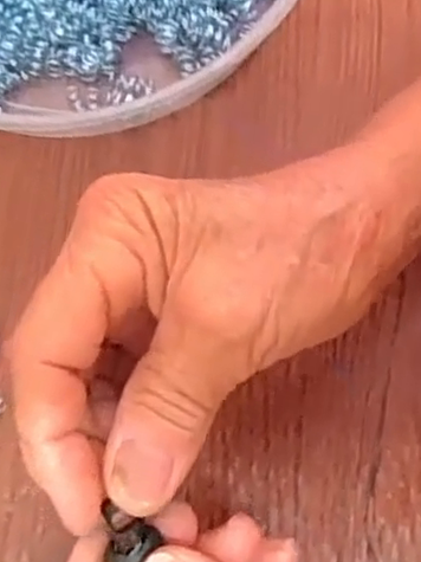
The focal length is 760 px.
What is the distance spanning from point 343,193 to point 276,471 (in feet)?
0.428

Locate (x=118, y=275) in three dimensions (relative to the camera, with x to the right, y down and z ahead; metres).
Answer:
(-0.023, -0.002, 0.190)

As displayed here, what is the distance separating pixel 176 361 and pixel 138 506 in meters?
0.036

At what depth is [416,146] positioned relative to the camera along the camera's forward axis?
211 millimetres

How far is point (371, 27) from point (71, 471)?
23.9 centimetres

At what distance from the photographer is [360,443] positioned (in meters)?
0.292

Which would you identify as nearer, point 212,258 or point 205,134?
point 212,258

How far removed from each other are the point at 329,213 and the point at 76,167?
0.160 m

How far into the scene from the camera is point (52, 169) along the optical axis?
0.324 m

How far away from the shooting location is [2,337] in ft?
1.026

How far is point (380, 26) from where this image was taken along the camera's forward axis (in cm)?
33.1

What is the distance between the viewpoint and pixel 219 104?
1.089 feet

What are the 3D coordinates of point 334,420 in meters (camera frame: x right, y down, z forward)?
(0.047, 0.053, 0.295)

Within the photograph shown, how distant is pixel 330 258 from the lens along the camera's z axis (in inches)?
7.49

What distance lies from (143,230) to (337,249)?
49 mm

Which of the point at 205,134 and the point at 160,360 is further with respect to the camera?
the point at 205,134

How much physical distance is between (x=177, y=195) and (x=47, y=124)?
125mm

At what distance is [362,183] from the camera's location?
201mm

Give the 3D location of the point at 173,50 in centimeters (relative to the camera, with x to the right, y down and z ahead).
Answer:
(-1.6, -10.2, 32.9)

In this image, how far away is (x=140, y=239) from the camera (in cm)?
19.1
